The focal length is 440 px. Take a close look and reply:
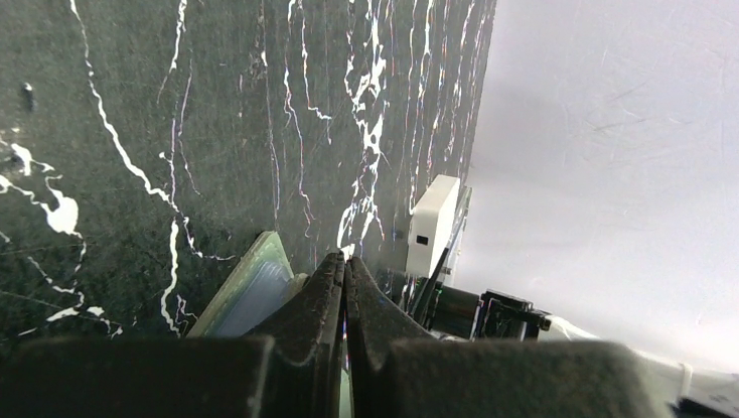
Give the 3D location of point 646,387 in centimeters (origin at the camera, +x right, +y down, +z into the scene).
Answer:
(2.1, 1.3, 3.3)

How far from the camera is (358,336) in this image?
7.9 cm

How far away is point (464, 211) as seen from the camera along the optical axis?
761 millimetres

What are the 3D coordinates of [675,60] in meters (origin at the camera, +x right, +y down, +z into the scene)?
(0.408, -0.198, 0.595)

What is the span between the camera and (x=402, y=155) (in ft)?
0.978

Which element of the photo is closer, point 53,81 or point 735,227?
point 53,81

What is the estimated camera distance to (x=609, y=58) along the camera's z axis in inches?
24.46

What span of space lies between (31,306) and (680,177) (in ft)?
2.560

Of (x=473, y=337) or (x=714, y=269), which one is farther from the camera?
(x=714, y=269)

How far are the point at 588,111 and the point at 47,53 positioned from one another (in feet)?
2.343

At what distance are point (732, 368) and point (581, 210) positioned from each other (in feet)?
1.233

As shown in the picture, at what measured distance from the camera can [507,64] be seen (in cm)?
67.4

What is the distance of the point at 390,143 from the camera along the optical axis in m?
0.262

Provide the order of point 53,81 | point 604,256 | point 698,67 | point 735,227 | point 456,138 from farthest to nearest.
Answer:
point 604,256 → point 735,227 → point 698,67 → point 456,138 → point 53,81

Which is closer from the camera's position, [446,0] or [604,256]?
[446,0]

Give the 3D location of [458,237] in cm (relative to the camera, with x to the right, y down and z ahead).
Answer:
(15.5, 4.9, 76.9)

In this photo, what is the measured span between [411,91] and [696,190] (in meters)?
0.585

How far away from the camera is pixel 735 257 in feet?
2.216

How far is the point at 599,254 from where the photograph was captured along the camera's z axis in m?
0.755

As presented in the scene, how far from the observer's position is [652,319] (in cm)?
77.1

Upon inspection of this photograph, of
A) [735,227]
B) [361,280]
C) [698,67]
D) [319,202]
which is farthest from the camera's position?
[735,227]

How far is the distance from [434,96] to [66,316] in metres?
0.316

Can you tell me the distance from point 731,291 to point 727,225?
119mm
